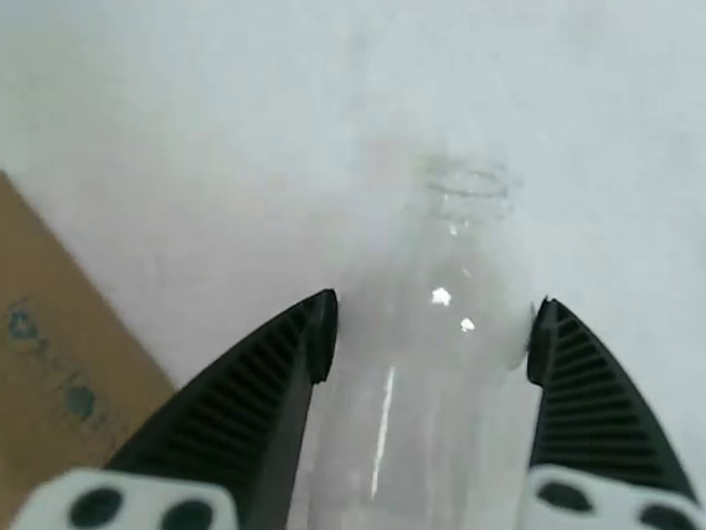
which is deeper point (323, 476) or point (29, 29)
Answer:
point (323, 476)
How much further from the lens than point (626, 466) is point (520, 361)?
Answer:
71 mm
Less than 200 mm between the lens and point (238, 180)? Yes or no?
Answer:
yes
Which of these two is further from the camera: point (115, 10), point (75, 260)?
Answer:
point (75, 260)
